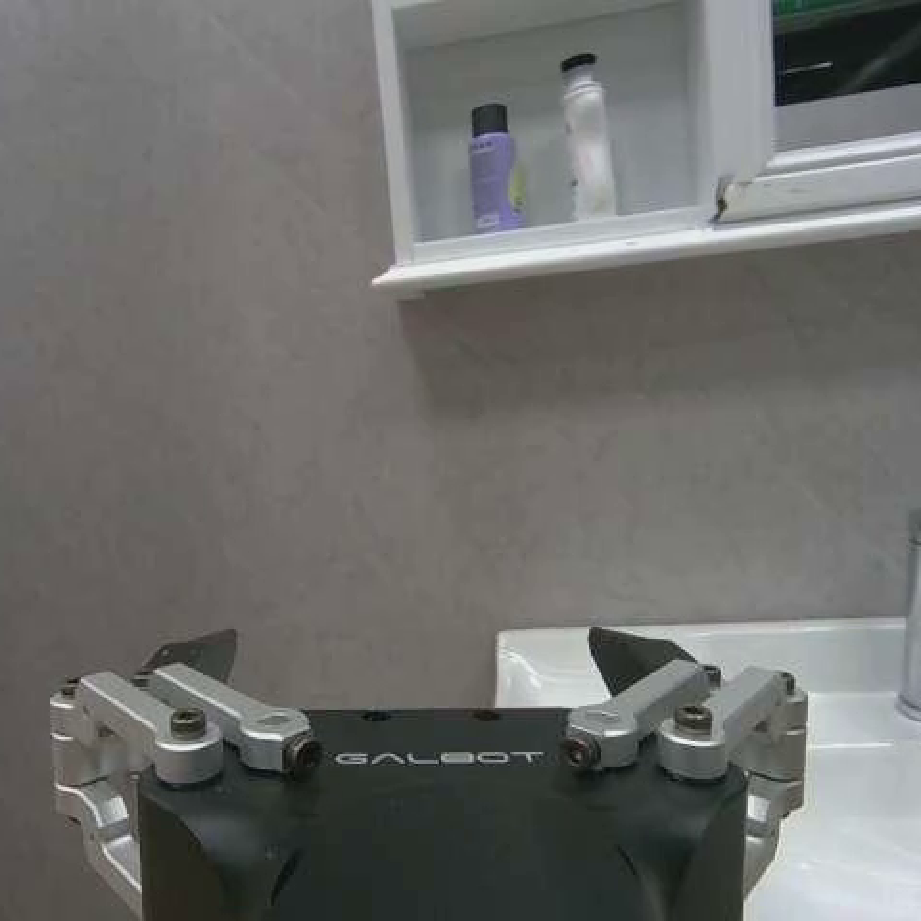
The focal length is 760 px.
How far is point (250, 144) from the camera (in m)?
0.802
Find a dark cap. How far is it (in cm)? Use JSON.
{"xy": [490, 121], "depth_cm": 69.3}
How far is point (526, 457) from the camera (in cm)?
79.1
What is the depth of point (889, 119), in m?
0.627
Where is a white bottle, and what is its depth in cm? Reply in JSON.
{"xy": [590, 137], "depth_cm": 66.4}
